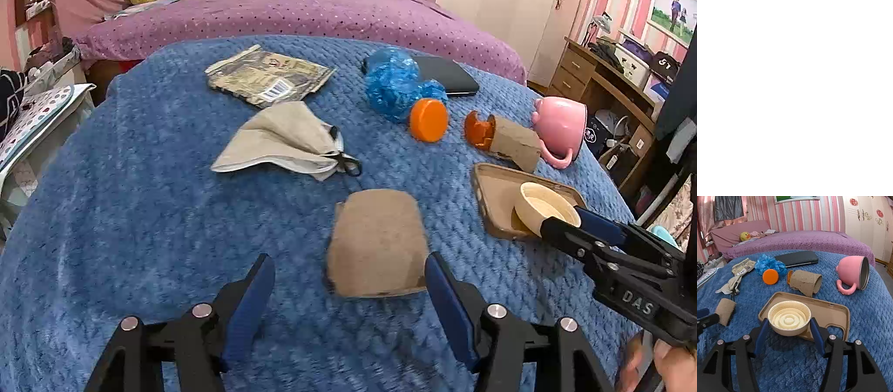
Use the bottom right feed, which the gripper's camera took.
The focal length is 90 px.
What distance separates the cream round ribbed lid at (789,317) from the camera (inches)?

5.0 in

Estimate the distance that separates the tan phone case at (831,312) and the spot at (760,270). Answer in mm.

194 mm

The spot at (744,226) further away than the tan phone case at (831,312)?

yes

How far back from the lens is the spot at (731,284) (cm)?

21.2 cm

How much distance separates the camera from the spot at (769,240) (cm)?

99.3 cm

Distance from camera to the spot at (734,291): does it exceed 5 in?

yes

